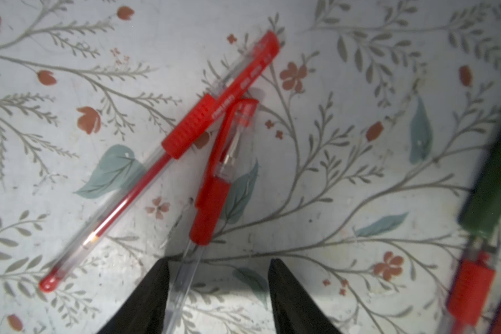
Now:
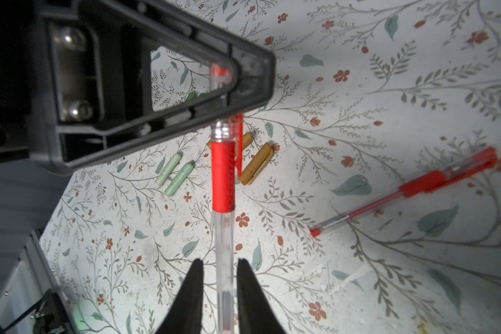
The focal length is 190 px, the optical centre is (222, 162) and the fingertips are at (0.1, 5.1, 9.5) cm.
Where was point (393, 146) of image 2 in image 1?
[162, 68]
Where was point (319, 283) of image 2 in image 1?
out of view
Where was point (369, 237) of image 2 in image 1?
[157, 255]
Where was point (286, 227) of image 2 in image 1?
[17, 294]
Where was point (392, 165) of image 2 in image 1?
[165, 111]
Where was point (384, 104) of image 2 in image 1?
out of view
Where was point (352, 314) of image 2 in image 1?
out of view
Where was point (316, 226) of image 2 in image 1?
[54, 269]
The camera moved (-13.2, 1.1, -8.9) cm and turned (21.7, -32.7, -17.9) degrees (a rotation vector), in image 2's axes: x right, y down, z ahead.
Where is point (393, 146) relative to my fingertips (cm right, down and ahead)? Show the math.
In image 1: (162, 68)
Lens distortion: small
With the camera's turn undone = (162, 68) rotated by (-21.7, 32.7, 17.9) degrees = (292, 150)
Disparity in x = 292 - 393 = -101 px
Pixels from centre = 292 - 222 = 70 px
Depth = (focal length * move right - pixels from centre * move ahead) / disparity = (190 * (-13.2) - 70 * (-8.9)) / (-101) = (-2508 - (-623)) / (-101) = -1885 / (-101) = 18.7 cm
Right of the camera: about 17.0 cm
Down from the camera: about -1.5 cm
From the fingertips = (right, down, depth) - fingertips = (17.0, -1.5, 18.7) - (0.1, 5.1, 9.5) = (16.9, -6.6, 9.2) cm
Between the fingers? no
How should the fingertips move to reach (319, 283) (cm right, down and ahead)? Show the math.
In image 1: out of view, so can't triangulate
Estimated depth: about 17.7 cm
Right of the camera: about 9.1 cm
Down from the camera: about 10.5 cm
From the fingertips = (right, down, depth) - fingertips = (9.1, 10.5, 17.7) - (0.1, 5.1, 9.5) = (9.0, 5.4, 8.2) cm
Between the fingers? no
